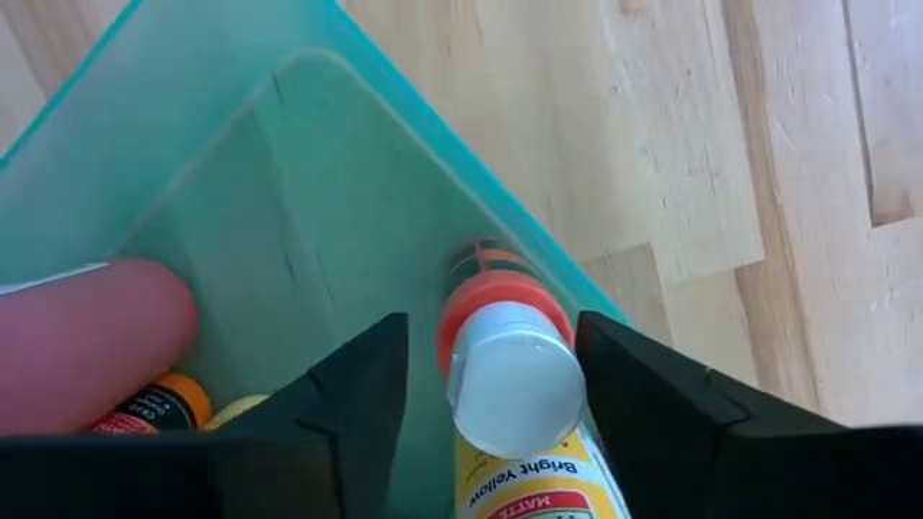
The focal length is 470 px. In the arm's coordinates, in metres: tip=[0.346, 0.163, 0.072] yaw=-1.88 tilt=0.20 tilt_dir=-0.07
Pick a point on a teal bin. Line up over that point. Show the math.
Teal bin: at (238, 153)
Where the gripper would land: (504, 334)
Gap right in the picture ~ -0.099 m
Gap up in the picture ~ 0.045 m
Picture right, in the arm's axes = (cos(yaw), sin(yaw)) = (cos(-1.88), sin(-1.88)) = (-0.304, -0.953)
Picture up, in the arm's axes = (-sin(yaw), cos(yaw)) = (0.953, -0.304)
Move = gap right * picture right + gap up * picture up = -0.099 * (-0.304, -0.953) + 0.045 * (0.953, -0.304) = (0.073, 0.081) m
Goal = tip + move = (0.346, 0.163) + (0.073, 0.081) = (0.419, 0.244) m
Length of the move = sqrt(0.073**2 + 0.081**2) = 0.109 m
Lined up to begin with (within 0.02 m)? 0.109 >= 0.02, so no
